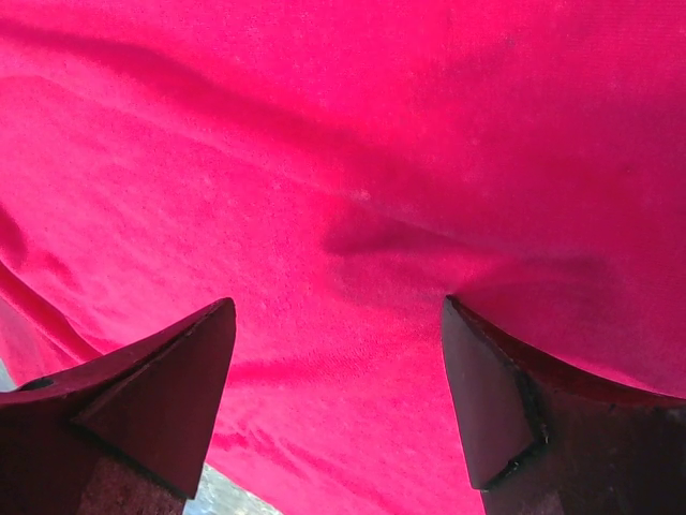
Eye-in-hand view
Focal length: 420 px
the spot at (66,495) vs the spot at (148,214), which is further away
The spot at (148,214)
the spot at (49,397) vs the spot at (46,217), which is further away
The spot at (46,217)
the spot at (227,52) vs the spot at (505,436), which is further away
The spot at (227,52)
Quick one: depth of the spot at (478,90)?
0.107 m
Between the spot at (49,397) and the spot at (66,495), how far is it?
0.017 m
